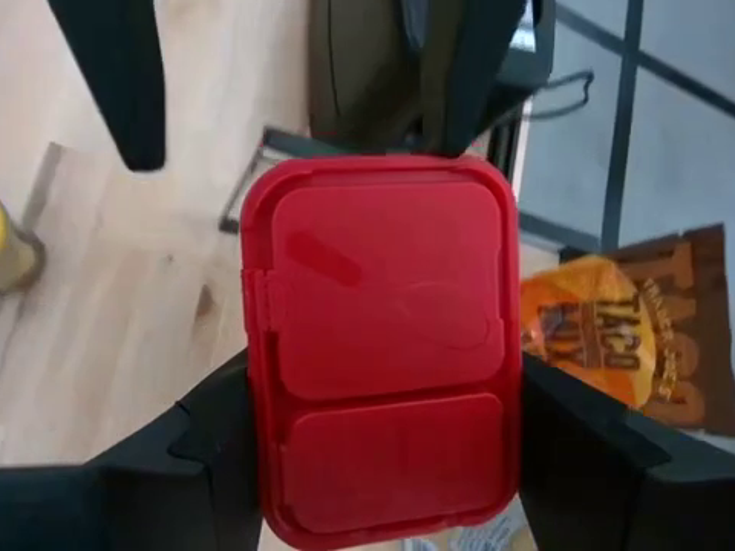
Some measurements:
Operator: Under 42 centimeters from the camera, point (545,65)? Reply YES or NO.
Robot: YES
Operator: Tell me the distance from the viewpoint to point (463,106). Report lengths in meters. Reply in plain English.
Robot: Point (463,106) lies at roughly 0.081 meters from the camera.
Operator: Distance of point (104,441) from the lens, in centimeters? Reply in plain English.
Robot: Point (104,441) appears at a camera distance of 33.4 centimeters.
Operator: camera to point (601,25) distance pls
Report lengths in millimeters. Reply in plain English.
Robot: The depth of point (601,25) is 1720 millimeters.
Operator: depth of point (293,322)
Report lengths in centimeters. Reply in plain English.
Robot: Along the camera's viewing axis, point (293,322) is 7.8 centimeters out.
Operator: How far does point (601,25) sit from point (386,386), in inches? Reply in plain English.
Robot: Between point (386,386) and point (601,25), the distance is 79.2 inches.
